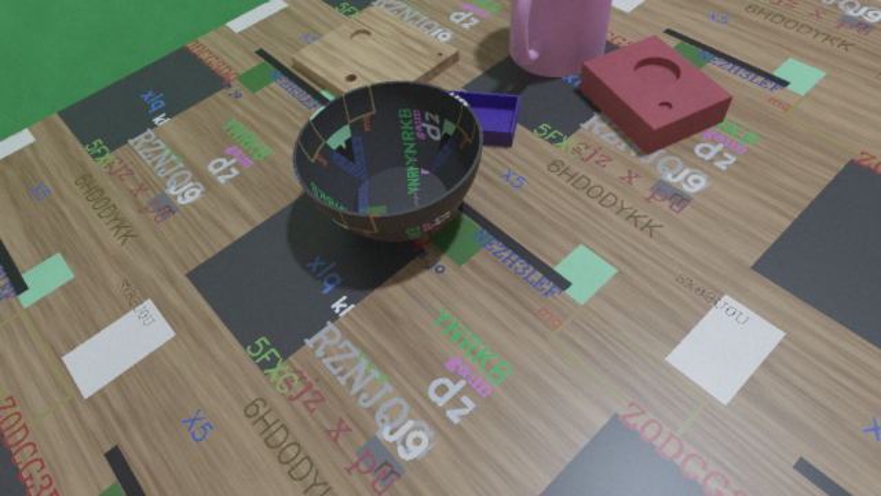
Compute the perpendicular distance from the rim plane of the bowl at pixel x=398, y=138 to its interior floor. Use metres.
0.06 meters.
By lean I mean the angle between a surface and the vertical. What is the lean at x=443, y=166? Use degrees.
33°.
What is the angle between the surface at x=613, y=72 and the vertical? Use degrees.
90°.
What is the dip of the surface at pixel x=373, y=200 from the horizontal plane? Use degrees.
0°.
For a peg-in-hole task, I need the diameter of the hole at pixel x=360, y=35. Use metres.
0.02 meters.
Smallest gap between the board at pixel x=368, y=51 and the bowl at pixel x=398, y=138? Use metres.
0.05 meters.
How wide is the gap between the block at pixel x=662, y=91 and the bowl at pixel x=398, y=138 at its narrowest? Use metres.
0.12 meters.
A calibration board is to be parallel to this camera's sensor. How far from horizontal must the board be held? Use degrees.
36°.
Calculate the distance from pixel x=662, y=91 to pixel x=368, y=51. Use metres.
0.24 meters.
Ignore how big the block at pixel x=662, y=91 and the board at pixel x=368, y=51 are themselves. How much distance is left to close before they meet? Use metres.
0.10 meters.
